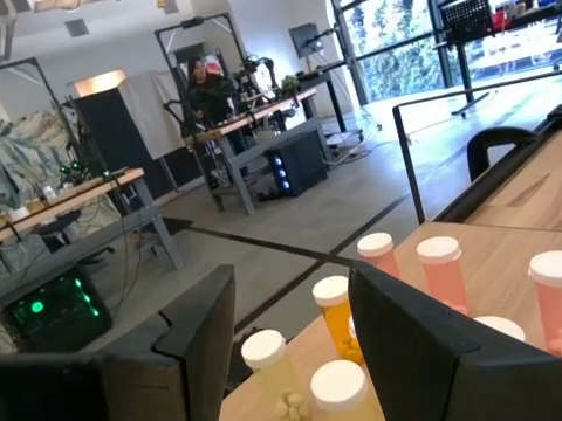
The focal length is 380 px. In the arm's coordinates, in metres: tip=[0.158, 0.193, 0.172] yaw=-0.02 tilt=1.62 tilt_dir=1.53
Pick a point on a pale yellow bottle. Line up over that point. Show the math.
Pale yellow bottle: pixel (338, 379)
Spot straight below the gripper: below the picture
Error right in the picture ≈ 0.000 m
Error up in the picture ≈ 0.073 m
Picture right, in the arm's axes = (cos(yaw), sin(yaw)) = (cos(-0.02), sin(-0.02)) = (1.000, -0.020)
Picture up, in the arm's axes = (-sin(yaw), cos(yaw)) = (0.020, 1.000)
Move = error right * picture right + error up * picture up = 0.000 * (1.000, -0.020) + 0.073 * (0.020, 1.000) = (0.001, 0.073) m
New position = tip + move = (0.158, 0.193) + (0.001, 0.073) = (0.159, 0.266) m
Length of the move = sqrt(0.001^2 + 0.073^2) = 0.073 m
Already lined up (within 0.02 m)? 0.073 >= 0.02, so no
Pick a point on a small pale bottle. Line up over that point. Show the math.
Small pale bottle: pixel (440, 252)
Spot straight below the gripper: below the picture
Error right in the picture ≈ 0.087 m
Error up in the picture ≈ 0.129 m
Picture right, in the arm's axes = (cos(yaw), sin(yaw)) = (cos(-0.02), sin(-0.02)) = (1.000, -0.020)
Picture up, in the arm's axes = (-sin(yaw), cos(yaw)) = (0.020, 1.000)
Move = error right * picture right + error up * picture up = 0.087 * (1.000, -0.020) + 0.129 * (0.020, 1.000) = (0.090, 0.127) m
New position = tip + move = (0.158, 0.193) + (0.090, 0.127) = (0.248, 0.320) m
Length of the move = sqrt(0.090^2 + 0.127^2) = 0.156 m
Already lined up (within 0.02 m)? 0.156 >= 0.02, so no
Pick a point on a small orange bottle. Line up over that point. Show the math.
Small orange bottle: pixel (330, 288)
Spot straight below the gripper: below the picture
Error right in the picture ≈ 0.013 m
Error up in the picture ≈ 0.142 m
Picture right, in the arm's axes = (cos(yaw), sin(yaw)) = (cos(-0.02), sin(-0.02)) = (1.000, -0.020)
Picture up, in the arm's axes = (-sin(yaw), cos(yaw)) = (0.020, 1.000)
Move = error right * picture right + error up * picture up = 0.013 * (1.000, -0.020) + 0.142 * (0.020, 1.000) = (0.016, 0.142) m
New position = tip + move = (0.158, 0.193) + (0.016, 0.142) = (0.174, 0.335) m
Length of the move = sqrt(0.016^2 + 0.142^2) = 0.143 m
Already lined up (within 0.02 m)? 0.143 >= 0.02, so no
